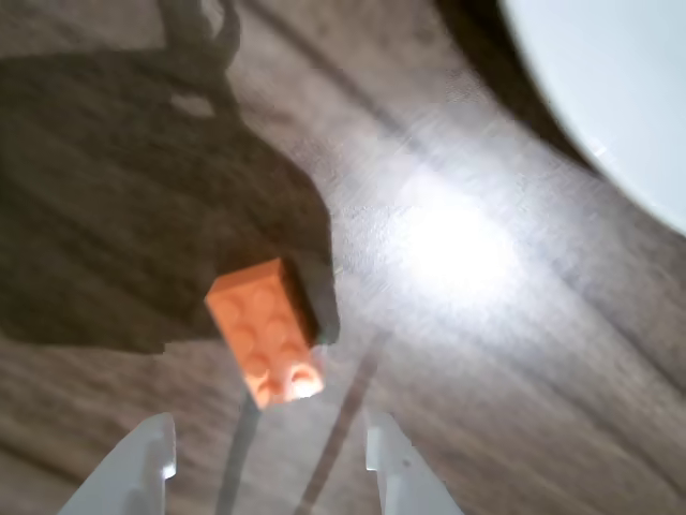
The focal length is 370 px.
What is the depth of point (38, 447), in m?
0.11
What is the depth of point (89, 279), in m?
0.09
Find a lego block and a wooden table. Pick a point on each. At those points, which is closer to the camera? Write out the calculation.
Lego block: pixel (265, 332), depth ≈ 8.6 cm
Wooden table: pixel (504, 355), depth ≈ 10.9 cm
Depths: 8.6 < 10.9
Closer to the camera: lego block
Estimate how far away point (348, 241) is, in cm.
9.3
